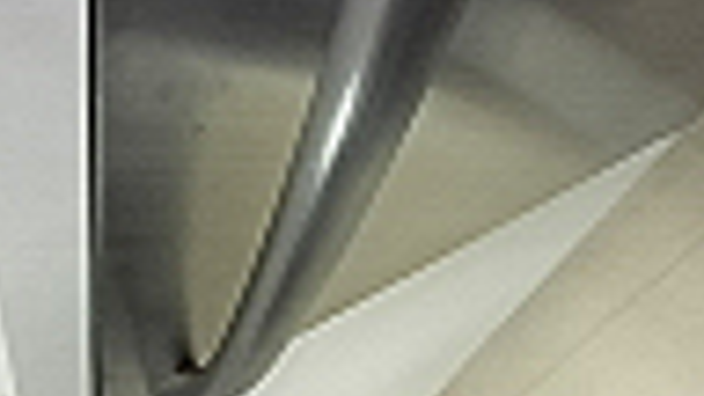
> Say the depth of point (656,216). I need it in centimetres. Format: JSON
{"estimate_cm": 95.2}
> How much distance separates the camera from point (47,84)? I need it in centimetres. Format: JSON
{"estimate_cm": 17.4}
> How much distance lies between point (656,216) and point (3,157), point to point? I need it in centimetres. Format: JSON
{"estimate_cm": 93.1}
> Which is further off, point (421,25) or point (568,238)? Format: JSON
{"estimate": "point (568,238)"}
